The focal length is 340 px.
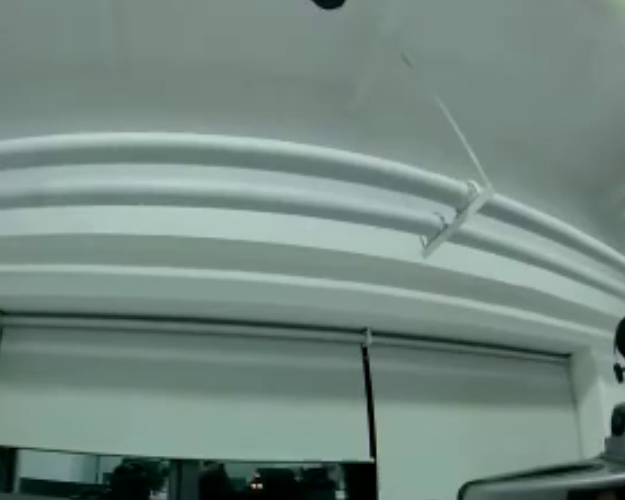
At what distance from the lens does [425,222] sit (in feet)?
4.766

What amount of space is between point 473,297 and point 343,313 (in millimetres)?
805

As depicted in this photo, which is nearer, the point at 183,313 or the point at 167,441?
the point at 167,441

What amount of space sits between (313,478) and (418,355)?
0.821 m

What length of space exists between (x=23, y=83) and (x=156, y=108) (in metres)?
0.870

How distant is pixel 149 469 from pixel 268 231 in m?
1.120

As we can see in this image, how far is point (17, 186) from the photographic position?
936mm

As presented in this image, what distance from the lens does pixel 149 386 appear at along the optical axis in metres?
1.199

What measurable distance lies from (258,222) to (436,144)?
5.062 feet

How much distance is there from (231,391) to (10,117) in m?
1.846

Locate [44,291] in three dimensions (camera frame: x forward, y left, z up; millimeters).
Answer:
(1074, 1011, -93)

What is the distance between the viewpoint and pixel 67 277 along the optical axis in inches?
44.94

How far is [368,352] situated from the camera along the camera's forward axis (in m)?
1.685

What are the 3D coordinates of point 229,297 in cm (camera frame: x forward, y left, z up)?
(133.9, 31.5, -17.8)

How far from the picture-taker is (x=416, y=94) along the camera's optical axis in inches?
102.57

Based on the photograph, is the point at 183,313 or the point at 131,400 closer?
the point at 131,400

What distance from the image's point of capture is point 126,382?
1172 millimetres

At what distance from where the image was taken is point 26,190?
938mm

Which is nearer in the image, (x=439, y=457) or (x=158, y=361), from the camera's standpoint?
(x=158, y=361)

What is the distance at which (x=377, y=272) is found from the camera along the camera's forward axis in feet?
5.452

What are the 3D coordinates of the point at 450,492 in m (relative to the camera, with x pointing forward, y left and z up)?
(1.465, -0.756, -1.053)
